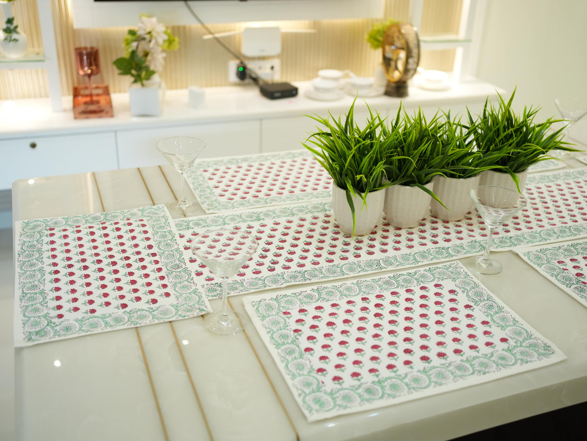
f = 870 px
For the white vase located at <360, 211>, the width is 0.1 metres.
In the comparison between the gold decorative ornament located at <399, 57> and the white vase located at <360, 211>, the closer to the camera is the white vase.
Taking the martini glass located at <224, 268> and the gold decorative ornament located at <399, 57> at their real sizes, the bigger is the gold decorative ornament.
